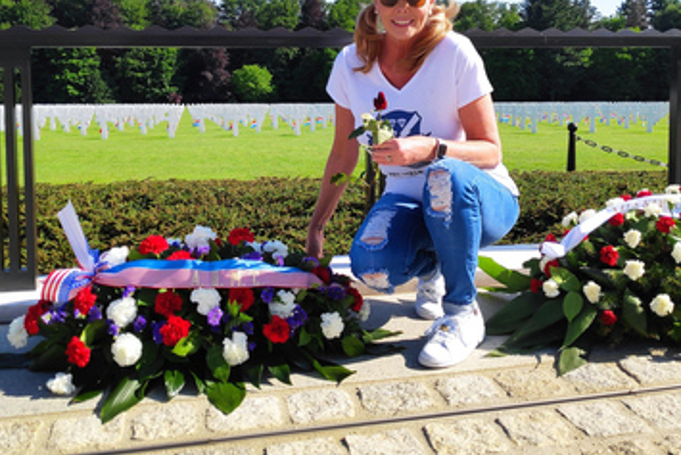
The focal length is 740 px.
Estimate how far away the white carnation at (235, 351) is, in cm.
247.7
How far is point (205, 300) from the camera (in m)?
2.559
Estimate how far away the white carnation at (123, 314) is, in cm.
249.0
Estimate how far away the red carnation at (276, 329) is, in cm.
257.2
